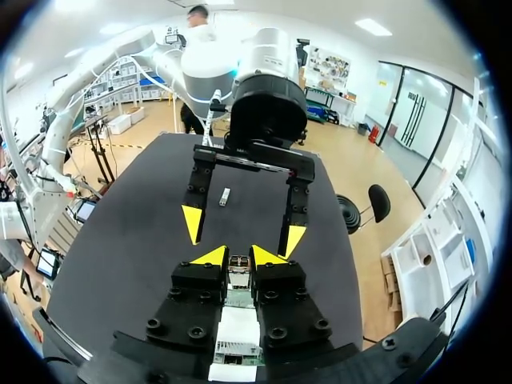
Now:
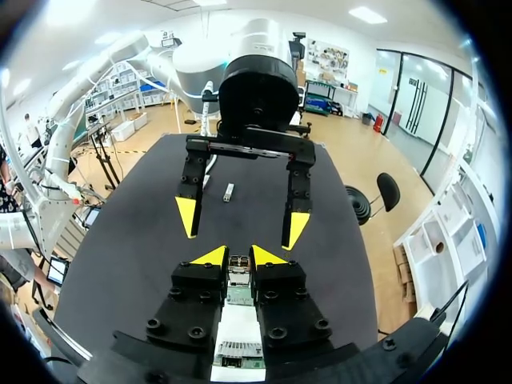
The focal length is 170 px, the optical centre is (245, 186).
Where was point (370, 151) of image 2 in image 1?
[363, 161]
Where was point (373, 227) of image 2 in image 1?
[362, 237]
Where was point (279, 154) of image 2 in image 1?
[281, 170]
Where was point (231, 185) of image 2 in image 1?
[227, 189]
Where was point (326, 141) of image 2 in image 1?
[321, 150]
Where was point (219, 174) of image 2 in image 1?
[216, 177]
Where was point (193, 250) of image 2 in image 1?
[191, 249]
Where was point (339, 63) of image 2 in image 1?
[340, 72]
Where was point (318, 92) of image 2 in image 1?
[316, 99]
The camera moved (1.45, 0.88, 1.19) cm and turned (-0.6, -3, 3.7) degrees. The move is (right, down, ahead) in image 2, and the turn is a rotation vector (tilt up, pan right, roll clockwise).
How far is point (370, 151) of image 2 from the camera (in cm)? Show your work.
In image 1: (363, 161)
Lens distortion: too large to triangulate
Depth ≈ 219.0 cm
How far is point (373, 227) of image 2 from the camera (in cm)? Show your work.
In image 1: (362, 237)
Lens distortion: too large to triangulate
Depth ≈ 117.5 cm
